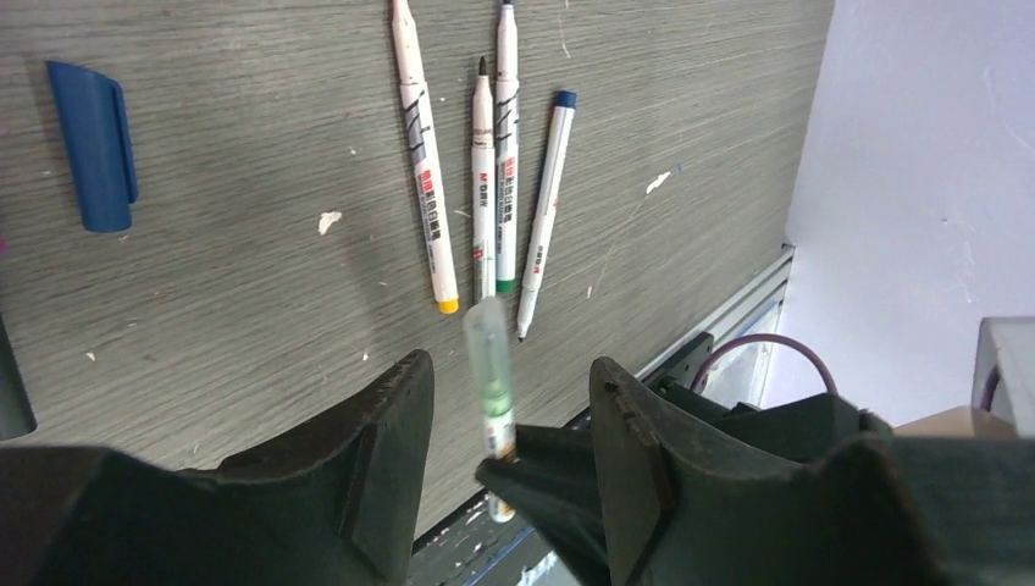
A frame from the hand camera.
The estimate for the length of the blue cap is 4 cm.
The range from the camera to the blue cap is 13 cm.
